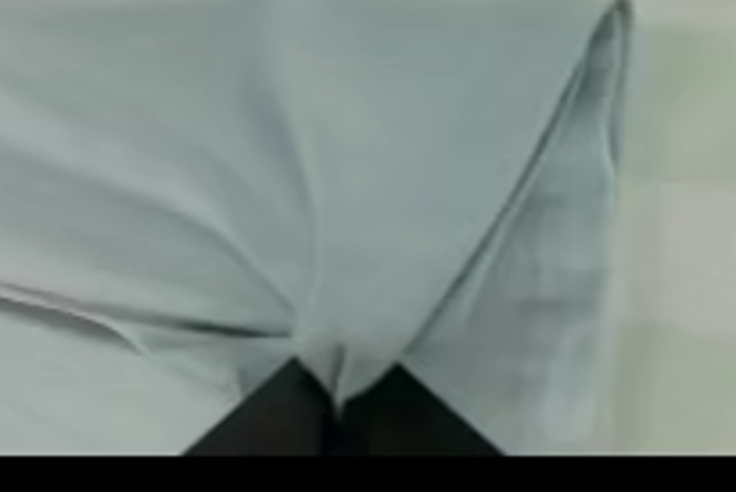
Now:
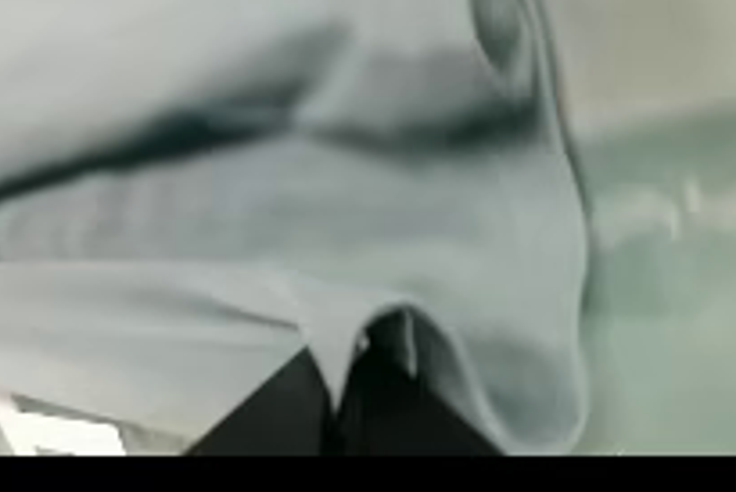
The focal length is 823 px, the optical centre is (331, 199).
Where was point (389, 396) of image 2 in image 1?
on the gripper
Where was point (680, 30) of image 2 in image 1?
out of view
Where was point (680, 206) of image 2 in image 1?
out of view
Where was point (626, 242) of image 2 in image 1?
out of view
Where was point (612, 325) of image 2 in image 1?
out of view
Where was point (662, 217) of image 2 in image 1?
out of view
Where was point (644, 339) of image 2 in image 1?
out of view
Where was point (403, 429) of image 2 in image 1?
on the gripper
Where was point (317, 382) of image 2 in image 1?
on the gripper
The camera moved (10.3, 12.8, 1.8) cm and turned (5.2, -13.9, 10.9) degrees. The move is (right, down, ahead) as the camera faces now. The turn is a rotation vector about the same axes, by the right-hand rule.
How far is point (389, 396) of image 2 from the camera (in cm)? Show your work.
In image 1: it moves with the camera, so can't triangulate
Estimated depth ≈ 15.4 cm
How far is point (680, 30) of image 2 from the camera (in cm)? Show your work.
In image 1: out of view, so can't triangulate
Estimated depth ≈ 17.5 cm
